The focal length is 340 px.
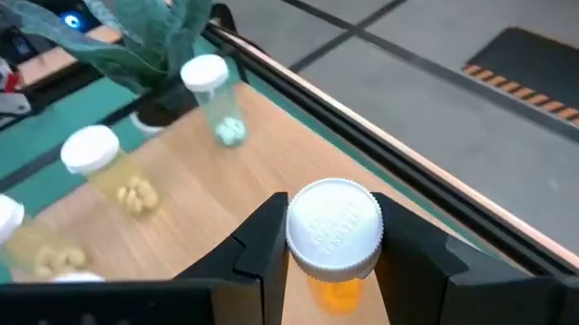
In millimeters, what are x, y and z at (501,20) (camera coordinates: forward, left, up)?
(1848, -1196, 800)

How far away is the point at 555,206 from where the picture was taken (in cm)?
116.8

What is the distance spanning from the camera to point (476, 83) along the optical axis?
5.198 feet

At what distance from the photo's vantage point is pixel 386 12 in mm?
2074

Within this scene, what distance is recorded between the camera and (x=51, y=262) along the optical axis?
196 mm

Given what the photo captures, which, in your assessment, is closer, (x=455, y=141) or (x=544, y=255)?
(x=544, y=255)

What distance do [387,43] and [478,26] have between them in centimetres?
52.0

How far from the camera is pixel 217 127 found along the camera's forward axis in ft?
0.770

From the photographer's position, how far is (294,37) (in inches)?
81.51

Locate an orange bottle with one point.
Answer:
(337,294)

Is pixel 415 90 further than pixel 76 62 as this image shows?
Yes

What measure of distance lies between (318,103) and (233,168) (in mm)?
249

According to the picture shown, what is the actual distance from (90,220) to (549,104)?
5.828 feet

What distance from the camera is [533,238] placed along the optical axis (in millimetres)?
300

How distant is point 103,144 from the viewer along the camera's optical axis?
6.97 inches

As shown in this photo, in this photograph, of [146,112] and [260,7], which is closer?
[146,112]

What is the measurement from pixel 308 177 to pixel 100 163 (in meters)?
0.115

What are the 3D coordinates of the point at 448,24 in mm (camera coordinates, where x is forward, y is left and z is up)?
(1903, -912, 791)
